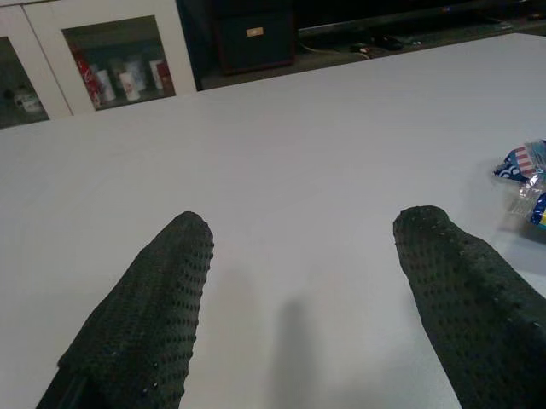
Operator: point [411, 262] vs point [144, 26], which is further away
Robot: point [144, 26]
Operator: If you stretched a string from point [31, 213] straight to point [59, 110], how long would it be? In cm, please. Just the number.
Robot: 84.1
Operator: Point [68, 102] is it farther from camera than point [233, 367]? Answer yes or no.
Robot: yes
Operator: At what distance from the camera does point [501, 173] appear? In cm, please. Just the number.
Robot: 26.7
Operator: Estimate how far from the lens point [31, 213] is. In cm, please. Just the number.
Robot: 30.8
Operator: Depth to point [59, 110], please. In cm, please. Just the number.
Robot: 99.2
